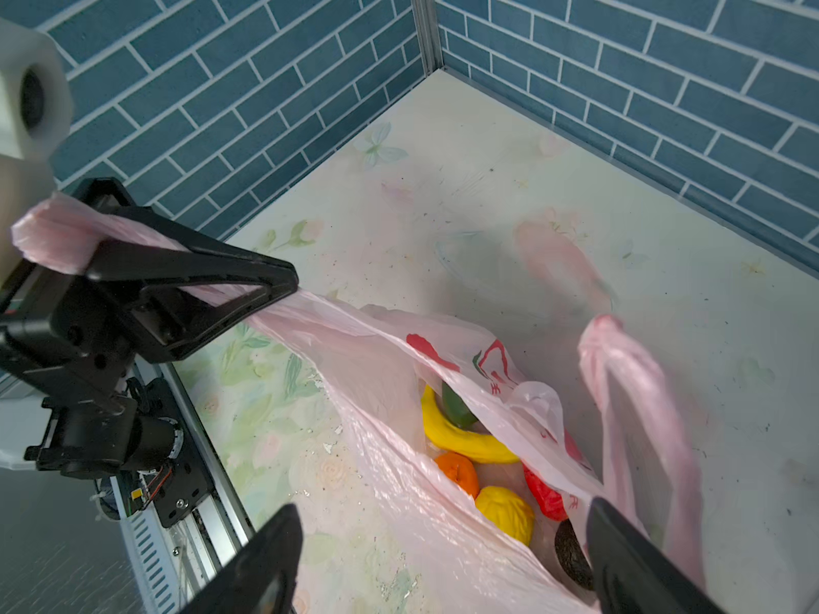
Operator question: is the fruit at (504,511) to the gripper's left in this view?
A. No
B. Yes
A.
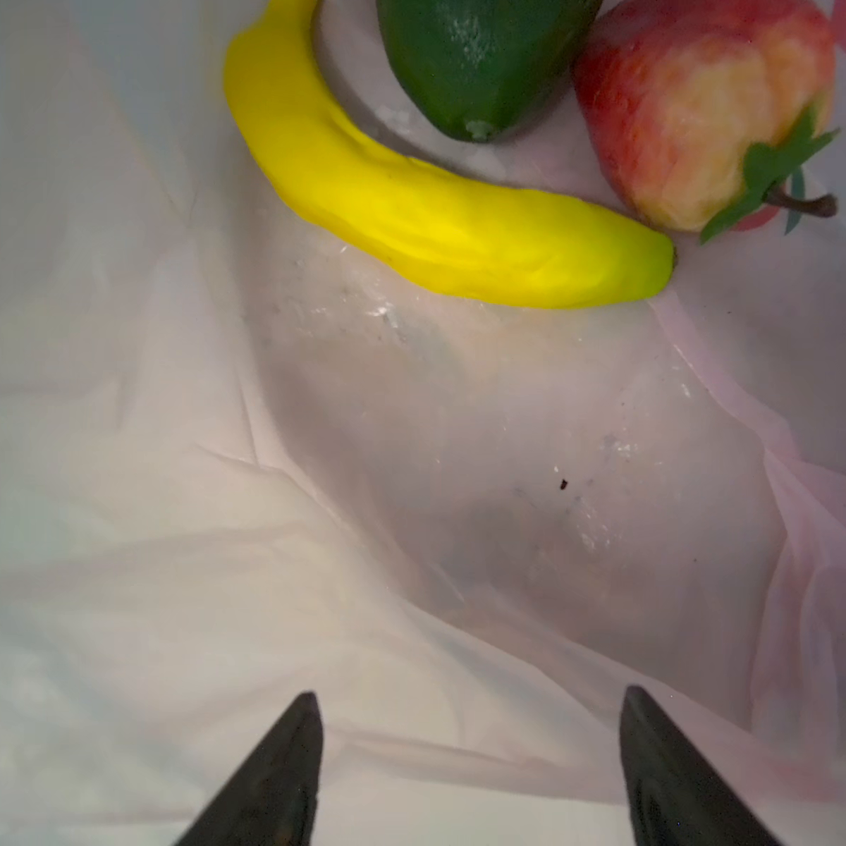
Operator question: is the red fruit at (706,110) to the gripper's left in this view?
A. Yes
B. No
B.
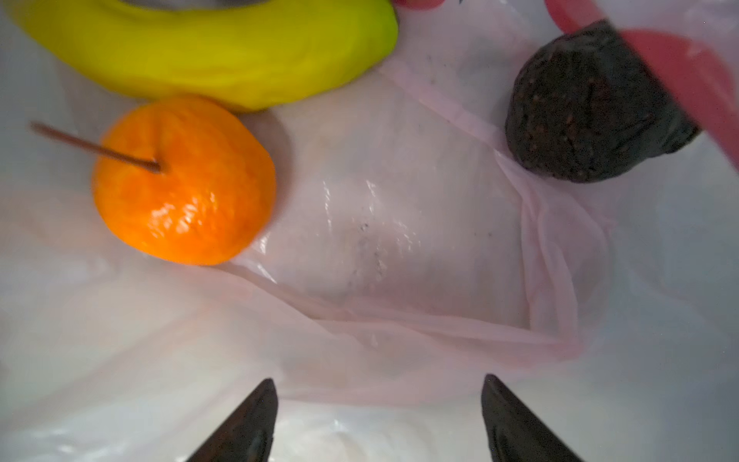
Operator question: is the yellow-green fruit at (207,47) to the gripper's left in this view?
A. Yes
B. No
A.
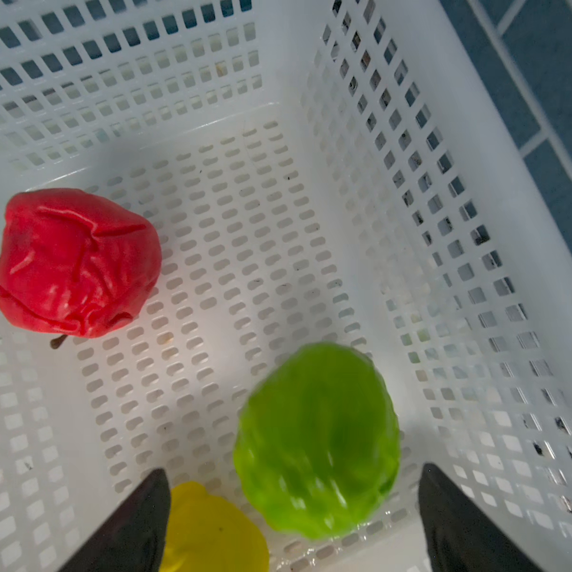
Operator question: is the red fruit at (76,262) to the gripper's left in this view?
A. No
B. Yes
B.
